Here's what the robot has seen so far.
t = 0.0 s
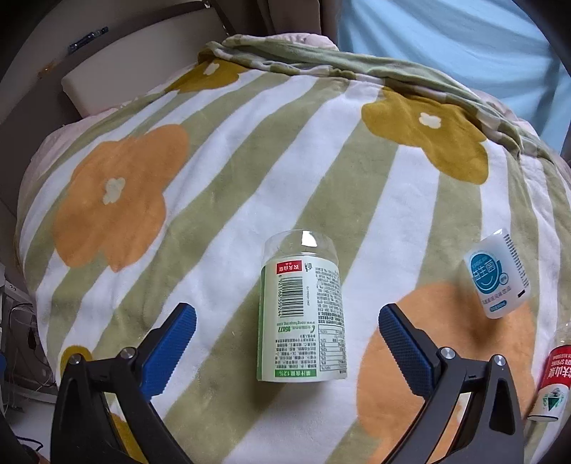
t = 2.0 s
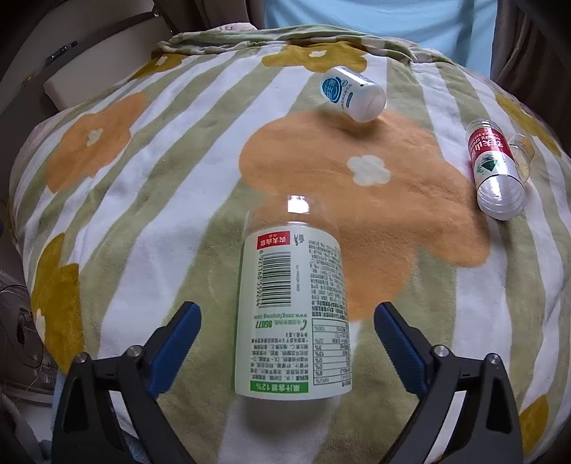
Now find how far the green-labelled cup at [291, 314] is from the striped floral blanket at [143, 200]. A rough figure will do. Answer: 23 cm
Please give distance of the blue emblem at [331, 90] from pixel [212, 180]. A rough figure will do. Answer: approx 19 cm
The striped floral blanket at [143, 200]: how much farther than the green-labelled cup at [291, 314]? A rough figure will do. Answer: Depth difference is 13 cm.
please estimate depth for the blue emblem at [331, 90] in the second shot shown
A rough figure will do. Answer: Somewhere near 23 cm.
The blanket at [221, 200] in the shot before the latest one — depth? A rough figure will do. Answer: Depth: 26 cm.
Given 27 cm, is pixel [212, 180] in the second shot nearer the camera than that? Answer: yes
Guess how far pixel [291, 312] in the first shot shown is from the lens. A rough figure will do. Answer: Its depth is about 13 cm.
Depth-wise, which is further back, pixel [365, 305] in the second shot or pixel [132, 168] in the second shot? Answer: Probably pixel [132, 168] in the second shot.
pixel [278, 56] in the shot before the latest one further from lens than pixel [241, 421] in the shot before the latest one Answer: yes
